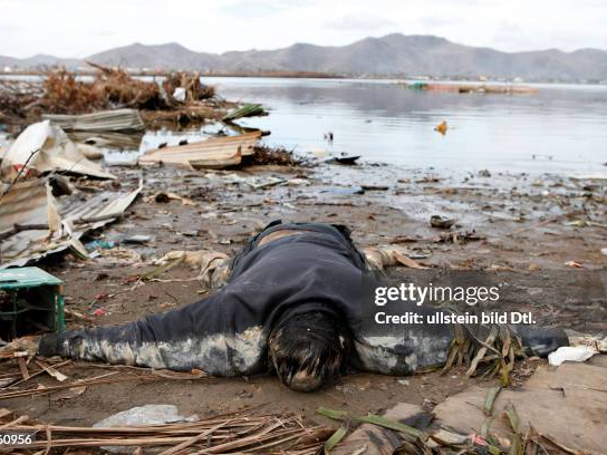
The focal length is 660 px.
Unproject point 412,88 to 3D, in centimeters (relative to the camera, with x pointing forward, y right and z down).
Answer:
(6355, 1045, -1334)

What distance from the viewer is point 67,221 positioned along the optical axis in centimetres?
657

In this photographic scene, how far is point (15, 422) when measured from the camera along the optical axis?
2836 mm

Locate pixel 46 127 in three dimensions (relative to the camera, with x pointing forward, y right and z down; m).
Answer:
(10.71, -4.17, -1.62)

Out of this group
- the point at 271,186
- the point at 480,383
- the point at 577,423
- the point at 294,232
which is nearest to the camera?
the point at 577,423

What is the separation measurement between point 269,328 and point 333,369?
39cm

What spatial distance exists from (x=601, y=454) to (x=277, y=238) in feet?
8.13

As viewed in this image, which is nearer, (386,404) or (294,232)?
(386,404)

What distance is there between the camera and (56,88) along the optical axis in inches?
923

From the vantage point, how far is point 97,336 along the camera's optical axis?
359 centimetres

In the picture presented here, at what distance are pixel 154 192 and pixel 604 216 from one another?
600 cm

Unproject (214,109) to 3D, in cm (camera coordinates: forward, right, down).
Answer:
(2725, -366, -485)

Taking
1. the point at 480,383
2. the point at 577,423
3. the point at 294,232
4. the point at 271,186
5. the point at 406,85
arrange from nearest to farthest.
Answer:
the point at 577,423 → the point at 480,383 → the point at 294,232 → the point at 271,186 → the point at 406,85

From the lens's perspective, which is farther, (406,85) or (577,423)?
(406,85)

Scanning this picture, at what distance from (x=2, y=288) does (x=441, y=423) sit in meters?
2.41

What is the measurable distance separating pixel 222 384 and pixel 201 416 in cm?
36

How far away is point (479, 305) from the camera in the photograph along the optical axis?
4.76 meters

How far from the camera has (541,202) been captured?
366 inches

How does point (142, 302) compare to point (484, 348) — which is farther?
point (142, 302)

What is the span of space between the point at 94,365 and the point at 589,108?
1420 inches

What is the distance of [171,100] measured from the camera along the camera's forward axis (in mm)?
26567

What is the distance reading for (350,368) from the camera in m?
3.61

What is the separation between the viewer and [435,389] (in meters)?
3.38
